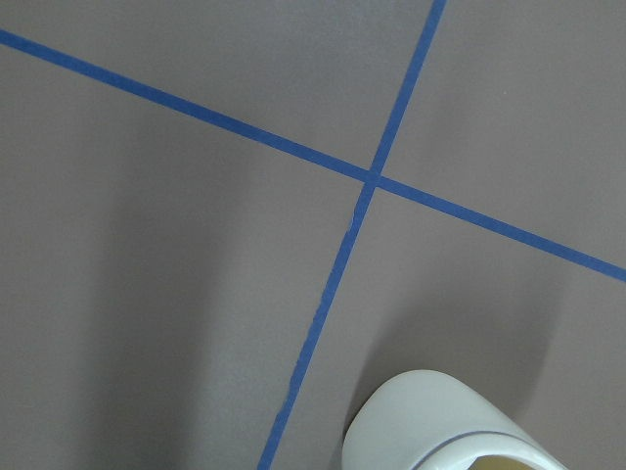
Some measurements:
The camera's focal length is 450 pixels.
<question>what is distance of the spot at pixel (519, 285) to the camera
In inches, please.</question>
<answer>15.0 in</answer>
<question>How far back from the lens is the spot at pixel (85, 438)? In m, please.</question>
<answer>0.360 m</answer>
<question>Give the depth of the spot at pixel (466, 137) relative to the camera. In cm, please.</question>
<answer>36.9 cm</answer>
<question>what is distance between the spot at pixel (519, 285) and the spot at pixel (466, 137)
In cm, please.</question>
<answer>13.2 cm</answer>
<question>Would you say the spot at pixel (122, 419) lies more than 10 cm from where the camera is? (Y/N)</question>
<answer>Y</answer>
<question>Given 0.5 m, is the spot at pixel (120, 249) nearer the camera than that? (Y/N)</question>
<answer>Y</answer>
